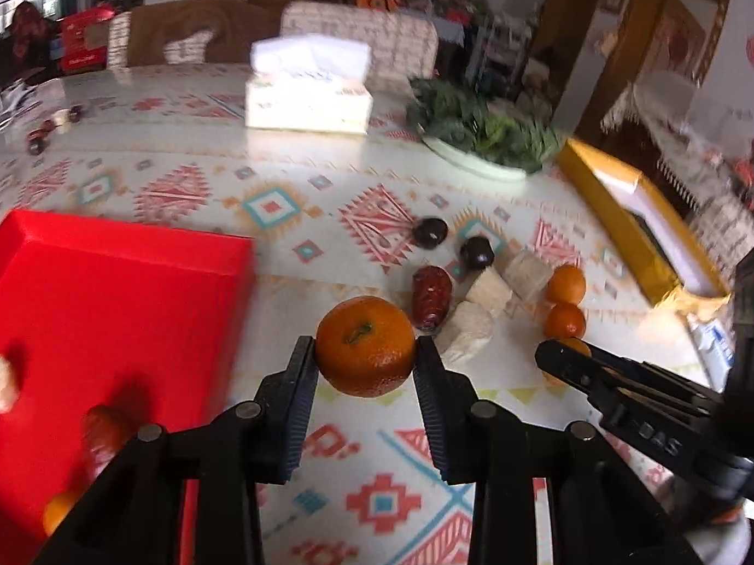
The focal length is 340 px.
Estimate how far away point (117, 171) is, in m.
0.264
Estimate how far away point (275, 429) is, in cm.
7.3
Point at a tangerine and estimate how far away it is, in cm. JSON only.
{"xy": [365, 346], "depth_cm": 10.3}
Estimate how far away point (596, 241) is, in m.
0.340
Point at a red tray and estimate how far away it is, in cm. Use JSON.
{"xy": [94, 294], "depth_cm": 17.1}
